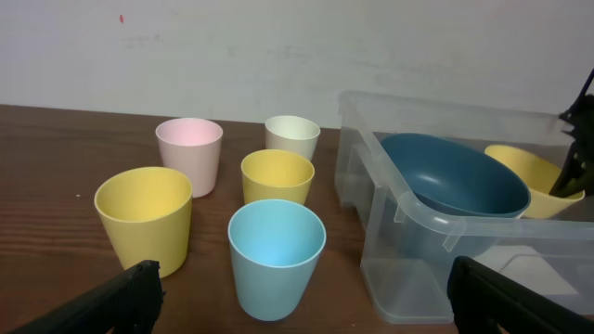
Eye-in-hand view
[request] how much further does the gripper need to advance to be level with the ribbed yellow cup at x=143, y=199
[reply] 178 mm
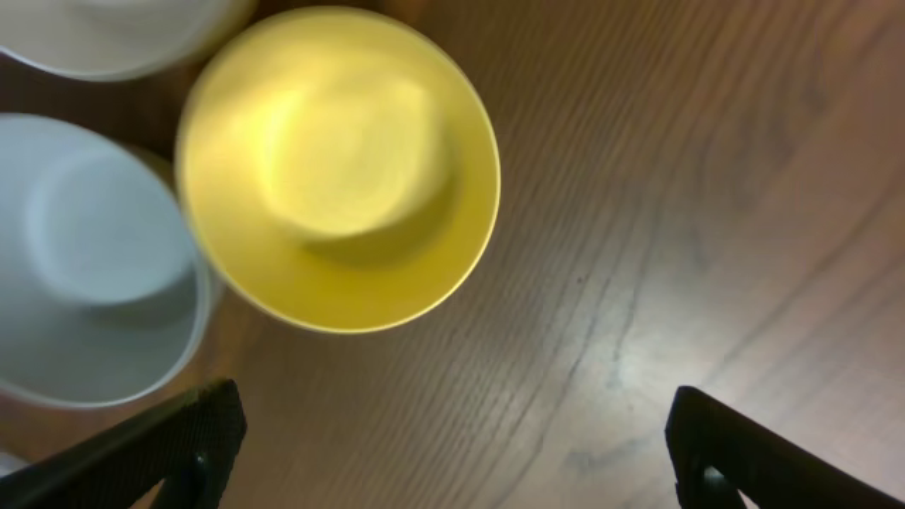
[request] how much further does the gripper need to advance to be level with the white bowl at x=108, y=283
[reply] 125 mm
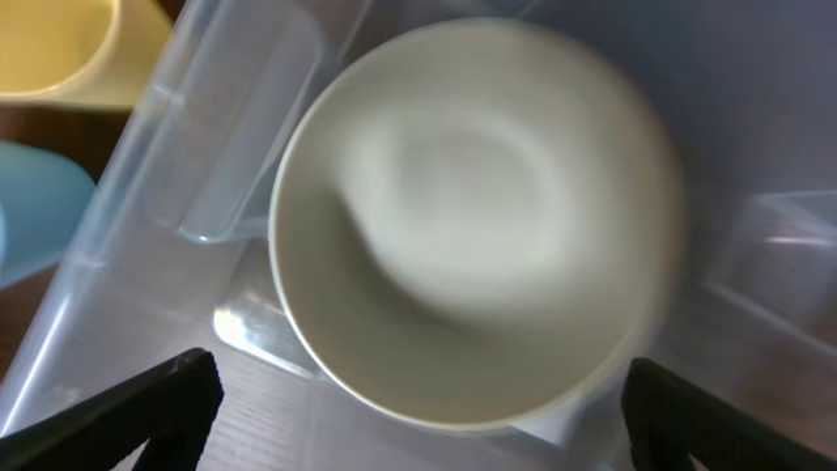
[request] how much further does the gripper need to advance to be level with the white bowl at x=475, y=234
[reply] 139 mm
